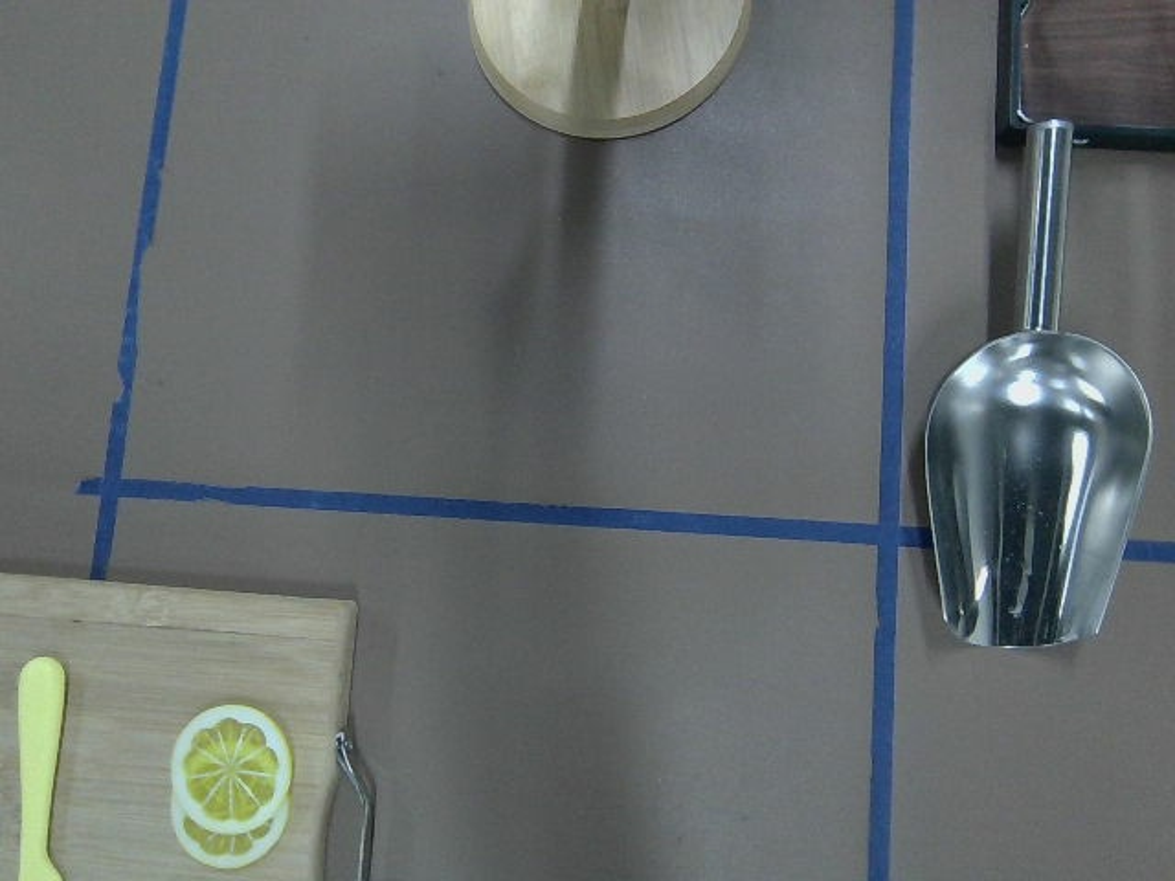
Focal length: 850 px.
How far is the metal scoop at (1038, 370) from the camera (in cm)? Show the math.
Real size ≈ 23.6 cm
Edges: (1038, 123), (1038, 645)
Size in the image = 645 − 123 = 522 px
Distance from the camera = focal length × real size ÷ size in the image = 850 × 23.6 ÷ 522 = 38.4 cm
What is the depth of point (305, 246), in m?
0.455
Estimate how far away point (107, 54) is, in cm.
47.8
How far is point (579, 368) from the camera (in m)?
0.436
